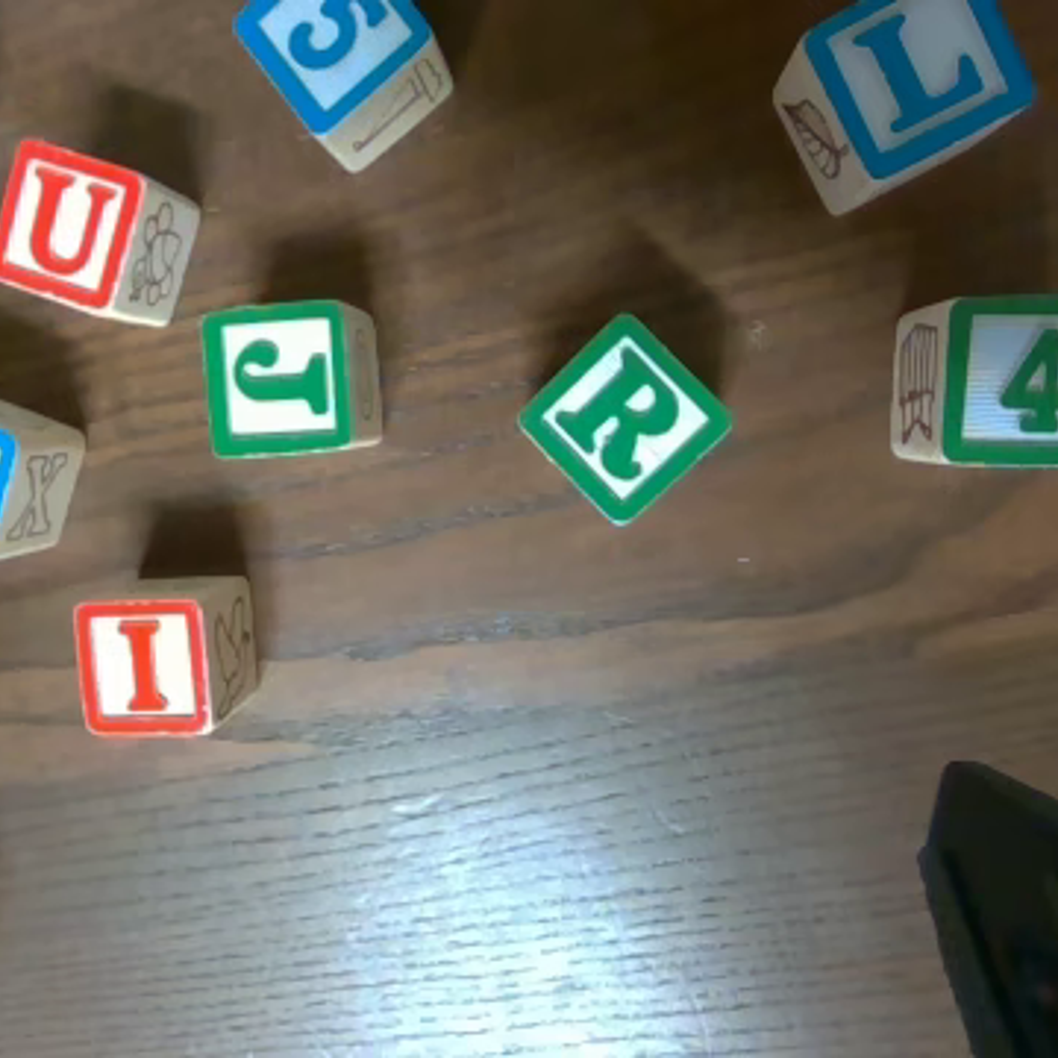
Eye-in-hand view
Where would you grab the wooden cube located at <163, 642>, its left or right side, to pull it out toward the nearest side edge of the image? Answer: left
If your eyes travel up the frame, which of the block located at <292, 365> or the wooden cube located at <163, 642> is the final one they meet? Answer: the block
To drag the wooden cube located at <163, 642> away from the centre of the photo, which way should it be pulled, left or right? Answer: left
